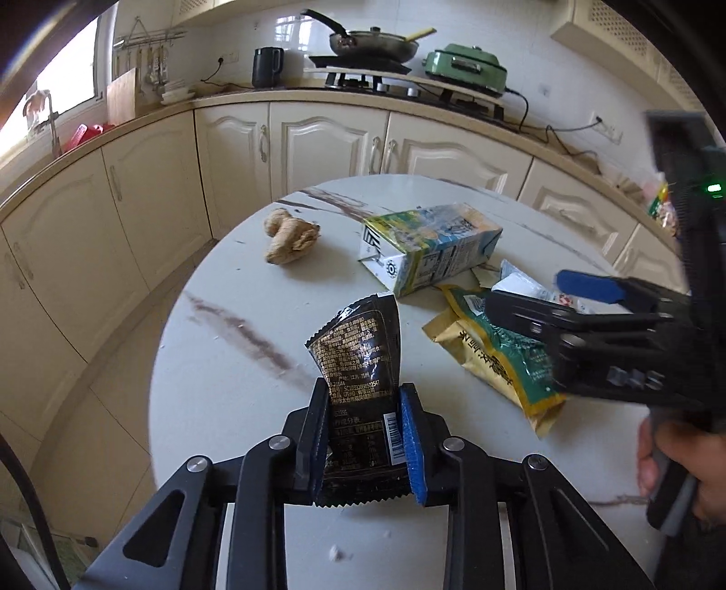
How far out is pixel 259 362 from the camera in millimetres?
178

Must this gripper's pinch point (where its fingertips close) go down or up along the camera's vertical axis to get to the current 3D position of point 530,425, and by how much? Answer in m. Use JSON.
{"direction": "down", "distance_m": 0.040}

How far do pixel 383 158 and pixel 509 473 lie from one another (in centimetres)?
91.6

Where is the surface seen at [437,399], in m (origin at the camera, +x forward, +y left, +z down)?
(0.175, -0.045, 0.053)

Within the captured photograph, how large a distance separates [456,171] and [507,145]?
0.183 meters

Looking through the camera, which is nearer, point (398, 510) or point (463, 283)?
point (398, 510)

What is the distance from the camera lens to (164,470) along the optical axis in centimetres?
11.8

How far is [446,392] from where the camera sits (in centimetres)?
17.9

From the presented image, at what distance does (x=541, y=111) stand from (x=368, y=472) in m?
1.465

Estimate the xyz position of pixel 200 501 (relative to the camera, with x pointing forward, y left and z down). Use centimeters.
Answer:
(5.1, 4.0, 4.5)

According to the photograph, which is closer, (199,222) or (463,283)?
(463,283)

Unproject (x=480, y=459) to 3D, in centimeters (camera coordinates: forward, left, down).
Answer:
(6.7, -3.1, 3.9)

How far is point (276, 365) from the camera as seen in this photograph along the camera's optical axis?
0.179 metres

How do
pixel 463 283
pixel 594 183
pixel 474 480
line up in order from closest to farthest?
1. pixel 474 480
2. pixel 463 283
3. pixel 594 183

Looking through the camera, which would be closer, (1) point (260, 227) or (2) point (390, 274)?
(2) point (390, 274)

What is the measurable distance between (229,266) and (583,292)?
0.272 m

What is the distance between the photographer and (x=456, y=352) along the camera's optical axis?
0.199 m

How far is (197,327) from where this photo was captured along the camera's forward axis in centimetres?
19.0

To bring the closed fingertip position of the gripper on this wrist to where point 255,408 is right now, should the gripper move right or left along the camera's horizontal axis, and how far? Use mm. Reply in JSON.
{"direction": "left", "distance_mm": 64}

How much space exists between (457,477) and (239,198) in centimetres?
131.5

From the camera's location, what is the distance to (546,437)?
15.9cm

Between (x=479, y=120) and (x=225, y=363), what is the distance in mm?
884

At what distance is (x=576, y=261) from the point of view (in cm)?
33.6

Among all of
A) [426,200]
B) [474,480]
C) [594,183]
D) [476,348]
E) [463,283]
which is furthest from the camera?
[594,183]

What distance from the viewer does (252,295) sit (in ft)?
0.713

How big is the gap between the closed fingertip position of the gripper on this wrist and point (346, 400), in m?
0.017

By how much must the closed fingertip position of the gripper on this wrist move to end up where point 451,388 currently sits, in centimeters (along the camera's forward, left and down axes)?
(5.1, -5.7, 1.3)
